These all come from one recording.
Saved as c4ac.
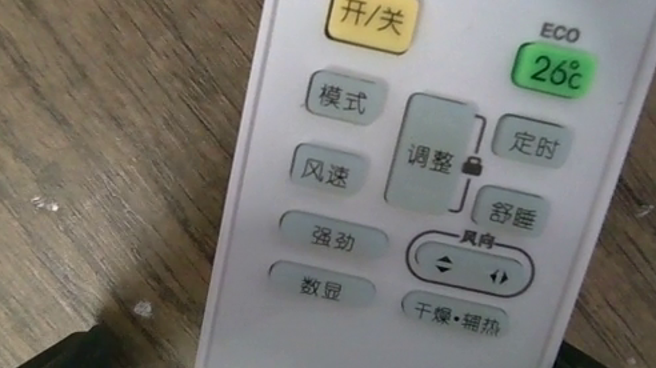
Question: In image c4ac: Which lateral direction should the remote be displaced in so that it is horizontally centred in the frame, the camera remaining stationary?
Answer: Left

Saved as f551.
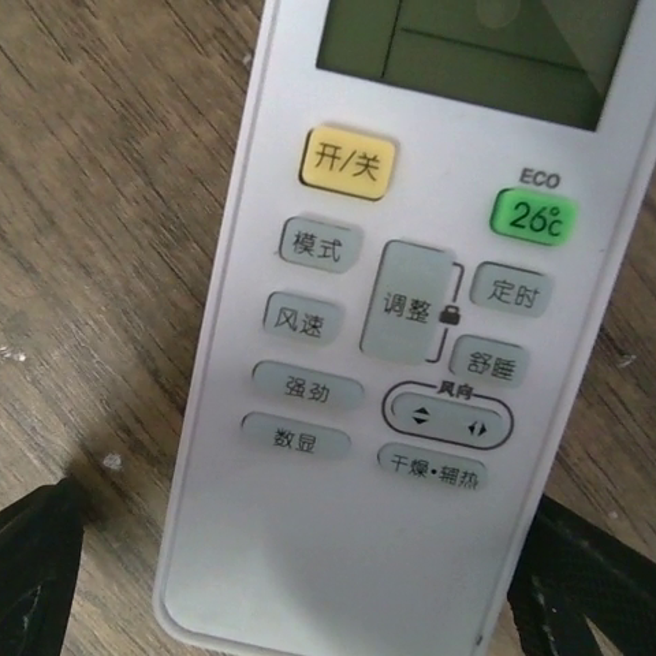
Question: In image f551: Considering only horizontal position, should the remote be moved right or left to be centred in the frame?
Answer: Left

